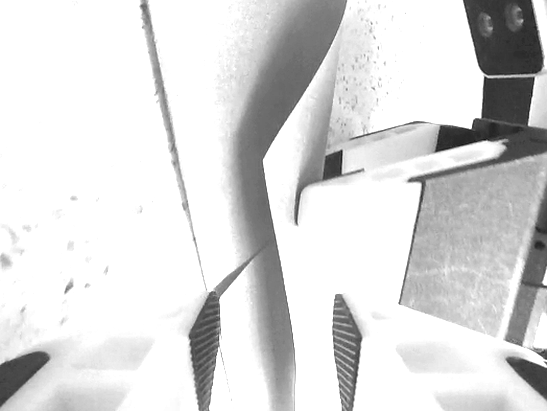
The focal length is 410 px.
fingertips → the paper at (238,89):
7cm.
